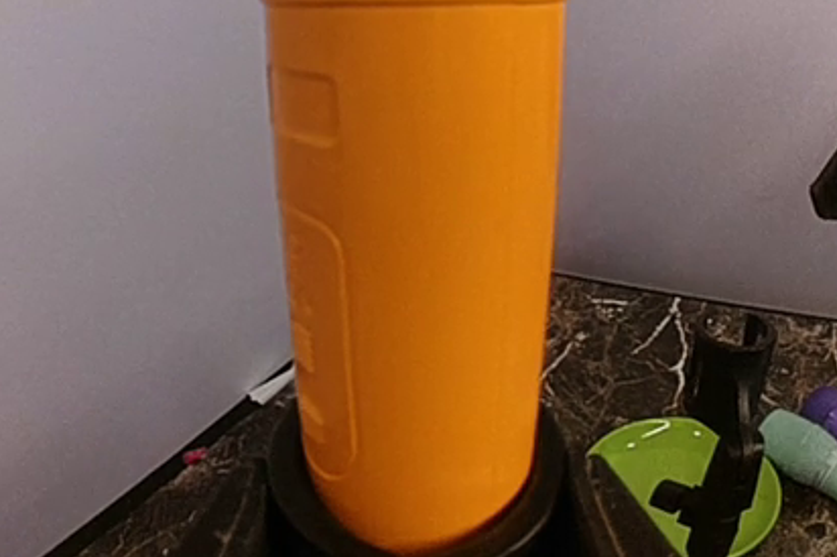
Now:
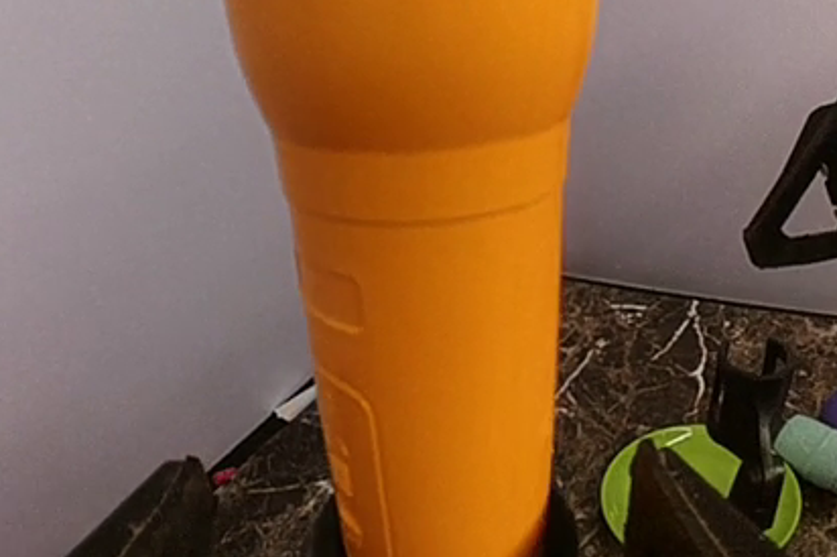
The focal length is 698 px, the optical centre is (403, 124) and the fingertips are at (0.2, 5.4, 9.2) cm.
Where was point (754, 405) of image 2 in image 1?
[733, 378]
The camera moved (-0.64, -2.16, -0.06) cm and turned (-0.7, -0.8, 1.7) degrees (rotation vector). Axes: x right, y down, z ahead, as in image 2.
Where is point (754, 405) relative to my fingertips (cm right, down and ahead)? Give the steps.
Match in image 1: (733, 378)
Lens distortion: too large to triangulate
Estimated depth ≈ 26.2 cm
Right of the camera ≈ 15.4 cm
Down from the camera ≈ 12.3 cm
Offset = (right, down, depth) - fingertips = (15.4, 12.3, 26.2) - (0.2, 5.4, 9.2) = (15.2, 6.9, 17.0) cm
Between the fingers? no
